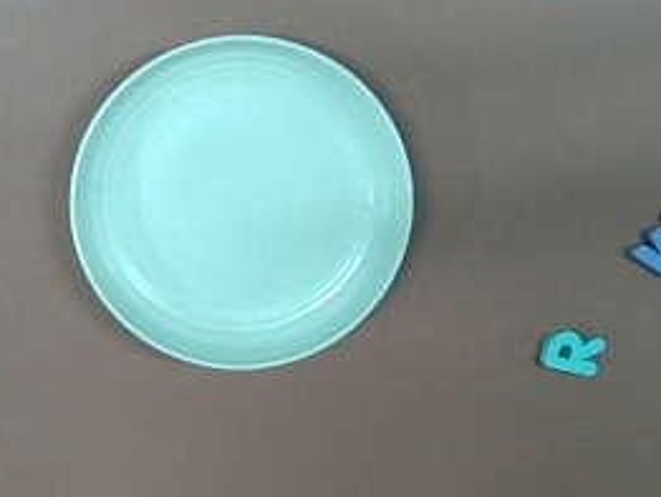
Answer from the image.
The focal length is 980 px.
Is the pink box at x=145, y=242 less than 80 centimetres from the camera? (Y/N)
not in view
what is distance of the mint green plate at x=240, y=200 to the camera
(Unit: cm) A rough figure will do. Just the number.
59
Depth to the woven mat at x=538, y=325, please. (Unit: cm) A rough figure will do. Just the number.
not in this picture
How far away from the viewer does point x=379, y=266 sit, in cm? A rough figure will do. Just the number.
59
